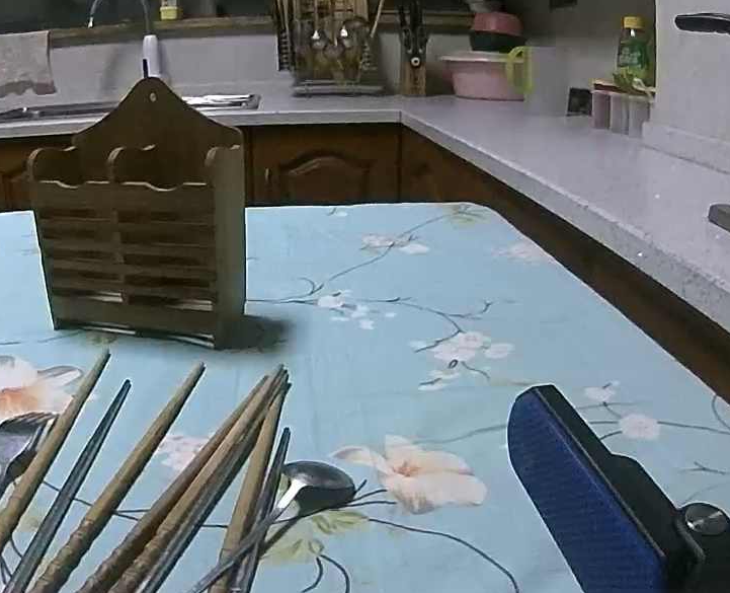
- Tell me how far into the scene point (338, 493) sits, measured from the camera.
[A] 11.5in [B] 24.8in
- [A] 11.5in
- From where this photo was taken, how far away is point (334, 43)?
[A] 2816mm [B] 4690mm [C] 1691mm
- [C] 1691mm
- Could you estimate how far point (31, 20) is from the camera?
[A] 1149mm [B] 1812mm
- [B] 1812mm
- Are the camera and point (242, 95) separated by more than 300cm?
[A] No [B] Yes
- [A] No
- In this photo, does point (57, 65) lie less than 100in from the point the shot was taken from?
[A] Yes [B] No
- [A] Yes
